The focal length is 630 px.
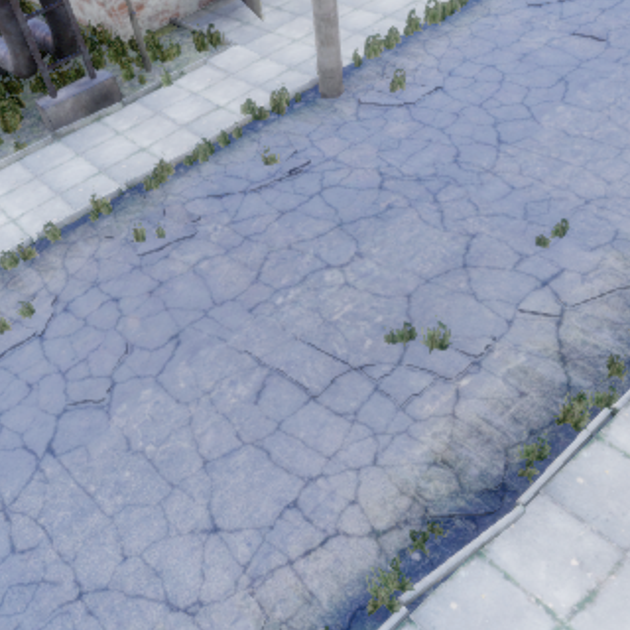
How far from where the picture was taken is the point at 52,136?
13.9 metres

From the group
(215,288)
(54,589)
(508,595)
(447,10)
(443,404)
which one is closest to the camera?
(508,595)

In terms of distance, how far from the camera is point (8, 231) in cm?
1151

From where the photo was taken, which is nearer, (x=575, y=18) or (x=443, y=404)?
(x=443, y=404)

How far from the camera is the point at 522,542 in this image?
6.42m

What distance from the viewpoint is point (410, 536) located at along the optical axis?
650 centimetres

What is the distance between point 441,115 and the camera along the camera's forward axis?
12.5 metres

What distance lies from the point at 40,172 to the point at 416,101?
766 cm

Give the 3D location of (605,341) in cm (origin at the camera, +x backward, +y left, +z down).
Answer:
(-820, -359, 38)

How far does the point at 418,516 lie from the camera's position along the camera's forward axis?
672 cm

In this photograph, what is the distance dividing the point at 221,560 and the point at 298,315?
374 cm

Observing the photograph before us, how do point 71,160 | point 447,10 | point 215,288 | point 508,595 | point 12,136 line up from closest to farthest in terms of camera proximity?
point 508,595
point 215,288
point 71,160
point 12,136
point 447,10

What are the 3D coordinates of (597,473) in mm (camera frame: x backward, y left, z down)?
(-6901, -3013, 1737)

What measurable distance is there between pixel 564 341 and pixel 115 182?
859cm

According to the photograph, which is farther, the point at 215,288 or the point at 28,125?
the point at 28,125

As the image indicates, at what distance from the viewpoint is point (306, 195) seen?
1119cm

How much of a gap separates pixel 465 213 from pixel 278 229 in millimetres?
2977

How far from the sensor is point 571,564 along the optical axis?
6.22m

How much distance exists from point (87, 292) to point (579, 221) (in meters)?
7.65

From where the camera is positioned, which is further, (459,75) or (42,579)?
(459,75)

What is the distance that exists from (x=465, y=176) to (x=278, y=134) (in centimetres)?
373

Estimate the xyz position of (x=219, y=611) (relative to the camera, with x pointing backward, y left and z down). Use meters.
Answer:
(-6.12, 0.99, 3.05)

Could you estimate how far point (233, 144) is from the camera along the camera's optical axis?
12706 mm
